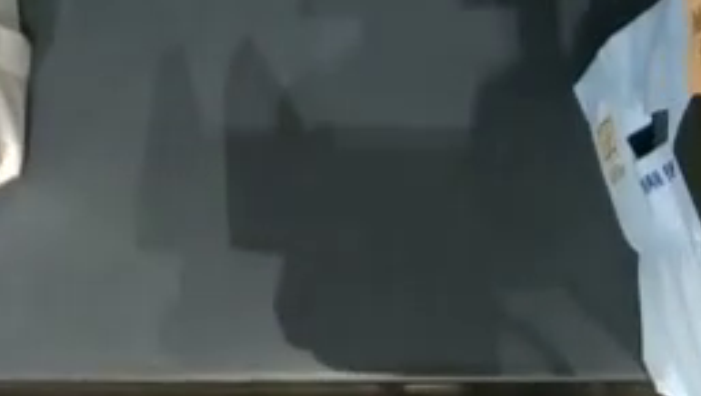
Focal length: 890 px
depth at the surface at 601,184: 8.4 inches.
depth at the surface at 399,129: 8.7 inches.
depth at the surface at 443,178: 8.5 inches.
